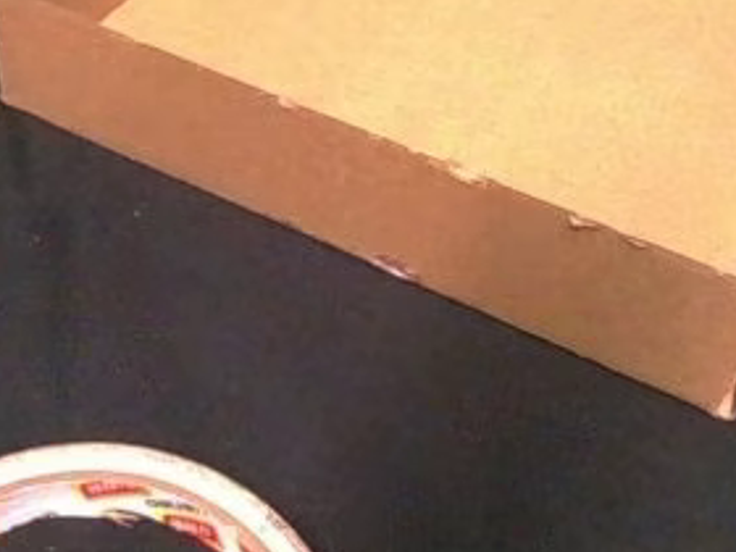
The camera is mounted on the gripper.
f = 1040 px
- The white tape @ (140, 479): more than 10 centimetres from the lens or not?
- yes
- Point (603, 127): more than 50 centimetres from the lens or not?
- no
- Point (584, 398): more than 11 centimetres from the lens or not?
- yes
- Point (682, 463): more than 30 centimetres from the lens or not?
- no
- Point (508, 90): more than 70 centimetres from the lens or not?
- no
